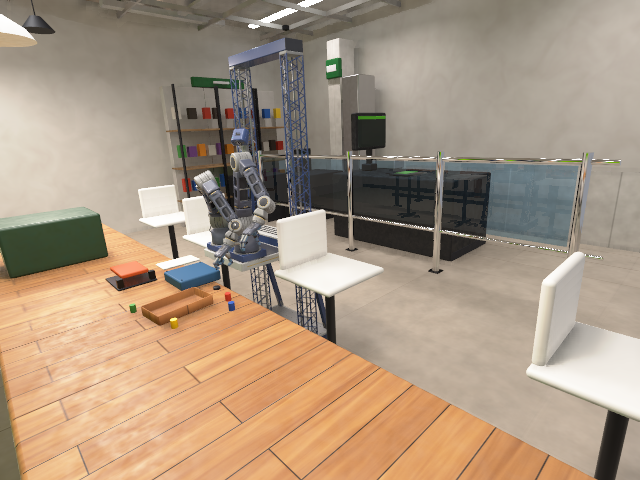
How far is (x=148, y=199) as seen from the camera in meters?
3.603

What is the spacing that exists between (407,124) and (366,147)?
130.6cm

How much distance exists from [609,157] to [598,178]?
252 millimetres

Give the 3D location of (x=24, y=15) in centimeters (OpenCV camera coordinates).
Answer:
(-390.0, -296.3, 487.4)

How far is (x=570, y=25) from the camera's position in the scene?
13.918 ft

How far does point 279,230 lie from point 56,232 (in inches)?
54.66

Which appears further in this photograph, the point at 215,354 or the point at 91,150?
the point at 91,150

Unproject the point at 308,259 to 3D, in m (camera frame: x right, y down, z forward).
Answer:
(-0.068, 0.115, 2.174)

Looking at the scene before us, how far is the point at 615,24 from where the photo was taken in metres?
3.965

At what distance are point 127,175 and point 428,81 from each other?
16.462 ft

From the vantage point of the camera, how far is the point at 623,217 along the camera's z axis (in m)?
4.267

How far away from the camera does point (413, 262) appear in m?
4.250

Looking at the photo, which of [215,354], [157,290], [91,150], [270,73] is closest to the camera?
[215,354]

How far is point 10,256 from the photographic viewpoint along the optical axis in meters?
2.096

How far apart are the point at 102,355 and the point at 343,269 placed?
117.6 cm

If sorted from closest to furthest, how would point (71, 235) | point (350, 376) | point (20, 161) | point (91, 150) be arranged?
point (350, 376), point (71, 235), point (20, 161), point (91, 150)

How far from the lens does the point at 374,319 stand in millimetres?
3011

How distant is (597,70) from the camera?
4.158 meters

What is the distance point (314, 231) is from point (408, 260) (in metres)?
2.422

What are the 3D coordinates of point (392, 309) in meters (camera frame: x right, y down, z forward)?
(0.621, 0.595, 3.164)

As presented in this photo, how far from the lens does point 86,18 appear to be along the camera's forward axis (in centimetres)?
533.1

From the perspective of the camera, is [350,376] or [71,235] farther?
[71,235]

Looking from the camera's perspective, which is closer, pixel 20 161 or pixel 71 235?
pixel 71 235
